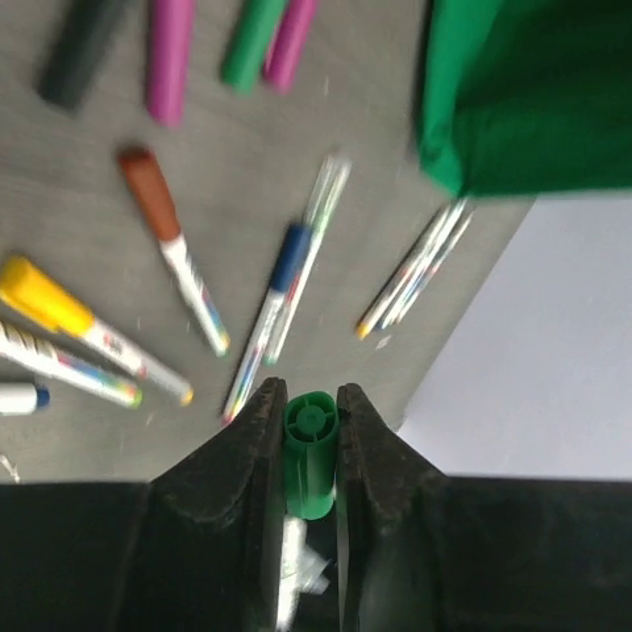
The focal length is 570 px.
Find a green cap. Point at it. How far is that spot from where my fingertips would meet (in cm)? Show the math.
Where the fingertips would meet: pixel (306, 388), depth ≈ 14.9 cm
Green cap: pixel (310, 411), depth ≈ 12.3 cm
Ahead = object depth − fingertip depth = 12.3 − 14.9 = -2.6 cm
Right of the fingertips ≈ 0.1 cm
Down from the fingertips ≈ 0.2 cm
Distance = √(ahead² + right² + down²) = √((-2.6)² + 0.1² + 0.2²) = 2.6 cm
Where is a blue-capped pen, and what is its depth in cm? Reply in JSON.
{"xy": [294, 249], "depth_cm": 30.3}
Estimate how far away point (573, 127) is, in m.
0.322
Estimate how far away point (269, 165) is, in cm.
25.9
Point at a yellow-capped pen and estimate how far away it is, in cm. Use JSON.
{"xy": [30, 292], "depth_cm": 18.0}
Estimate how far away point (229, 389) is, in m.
0.355
